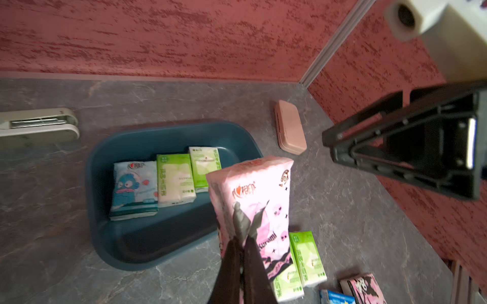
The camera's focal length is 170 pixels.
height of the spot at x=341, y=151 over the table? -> 8.5 in
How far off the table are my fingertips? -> 7.4 in
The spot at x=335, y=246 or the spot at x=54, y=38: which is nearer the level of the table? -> the spot at x=335, y=246
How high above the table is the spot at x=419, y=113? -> 10.3 in
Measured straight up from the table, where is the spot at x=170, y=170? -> 1.3 in
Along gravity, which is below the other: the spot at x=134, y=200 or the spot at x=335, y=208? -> the spot at x=335, y=208
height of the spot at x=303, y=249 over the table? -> 1.1 in
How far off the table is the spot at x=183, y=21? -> 4.3 in
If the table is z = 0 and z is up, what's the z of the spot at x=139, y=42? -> 2.1 in
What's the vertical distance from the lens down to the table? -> 11.2 in
